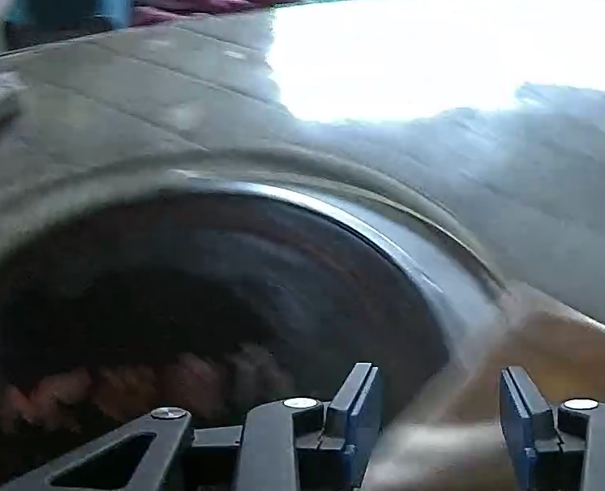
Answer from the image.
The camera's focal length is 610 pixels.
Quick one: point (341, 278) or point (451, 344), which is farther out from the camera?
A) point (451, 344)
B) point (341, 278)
B
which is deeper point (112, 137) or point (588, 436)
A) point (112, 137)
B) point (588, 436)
A
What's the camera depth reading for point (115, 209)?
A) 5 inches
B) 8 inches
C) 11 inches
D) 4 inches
C
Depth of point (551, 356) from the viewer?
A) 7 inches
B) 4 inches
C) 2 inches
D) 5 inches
A
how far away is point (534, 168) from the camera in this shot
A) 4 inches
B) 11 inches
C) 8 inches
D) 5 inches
B
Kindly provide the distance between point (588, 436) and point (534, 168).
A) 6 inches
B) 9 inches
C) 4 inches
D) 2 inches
B
